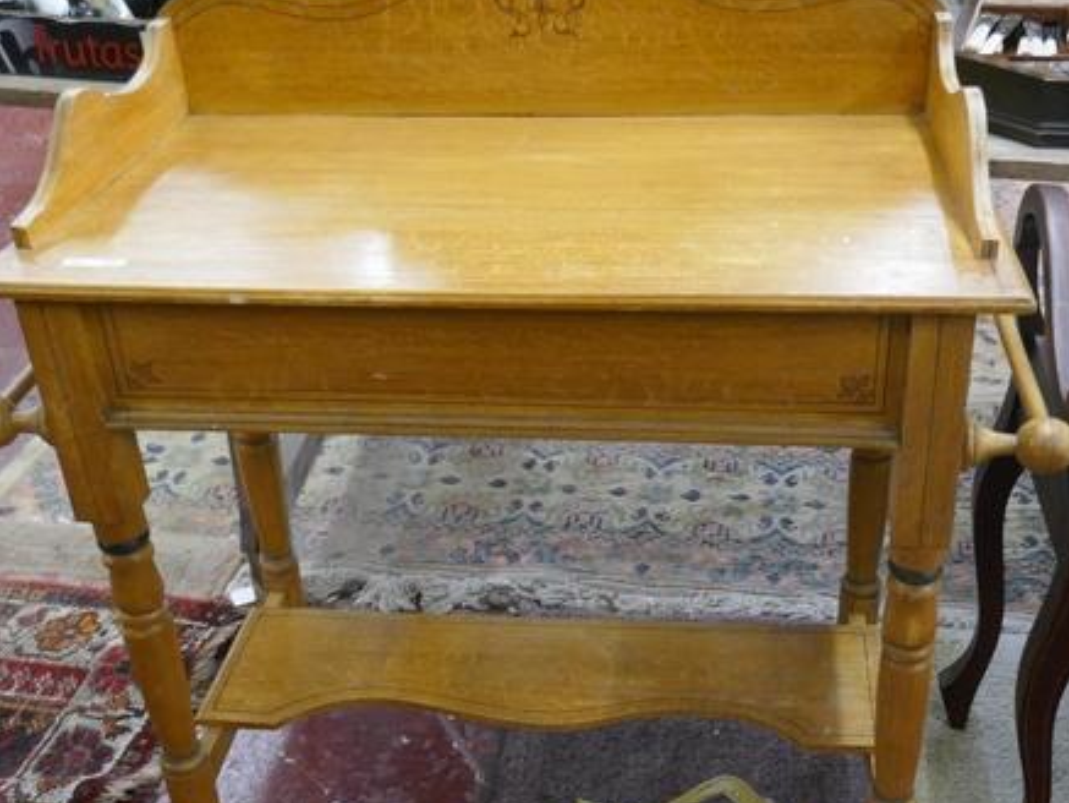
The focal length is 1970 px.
Input: How distant is the point at (676, 591) from the table apron at (502, 370)? Reply in plain English.
Output: It comes to 2.6 ft.
Input: Which of the lower shelf and the table apron is at the greater distance from the camera? Reply in plain English.
Output: The lower shelf, I'd say.
Input: Say which is more distant from the camera: the point at (260, 674) or the point at (766, 366). Reply in plain English.
Output: Probably the point at (260, 674).
Input: Could you estimate how far the point at (174, 280) is from the camera? Reply in plain English.
Output: 5.1 ft from the camera.
Input: Compute the depth of the point at (676, 591) in camera coordinates. Reply in plain English.
Output: Maybe 7.6 ft.
Input: Measure the straight-line distance from the point at (174, 280) to the lower shelf at (551, 672). Reply in plain English.
Output: About 1.9 ft.
